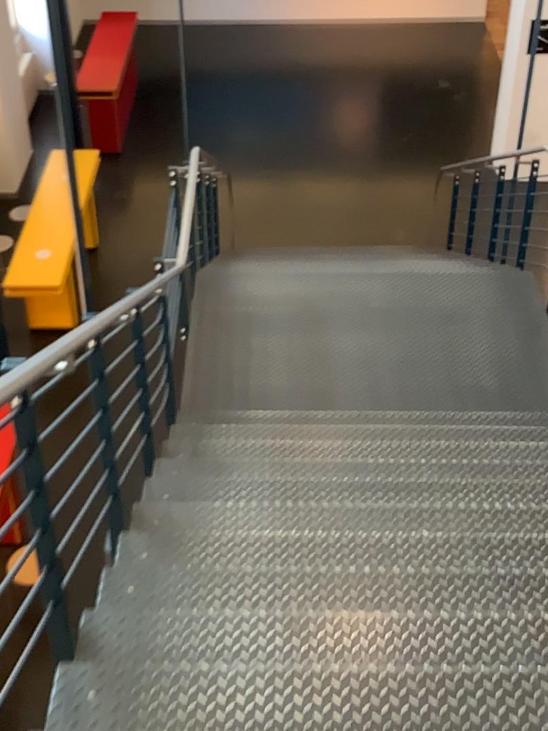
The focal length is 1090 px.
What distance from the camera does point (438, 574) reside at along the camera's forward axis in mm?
3338

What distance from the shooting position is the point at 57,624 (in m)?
2.76

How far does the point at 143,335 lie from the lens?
15.0ft

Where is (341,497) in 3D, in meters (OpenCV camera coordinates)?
(0.25, 0.49, 4.15)

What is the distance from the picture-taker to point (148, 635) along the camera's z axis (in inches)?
114

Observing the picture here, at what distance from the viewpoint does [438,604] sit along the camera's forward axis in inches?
122

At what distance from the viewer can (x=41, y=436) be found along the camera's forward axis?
284cm

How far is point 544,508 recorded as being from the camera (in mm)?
4016

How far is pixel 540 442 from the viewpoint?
16.2 ft

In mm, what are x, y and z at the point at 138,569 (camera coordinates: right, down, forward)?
(-414, 616, 3406)

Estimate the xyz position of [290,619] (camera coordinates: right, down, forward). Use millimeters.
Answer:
(44, 672, 3000)

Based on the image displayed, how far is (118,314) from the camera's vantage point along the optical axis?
4.02m
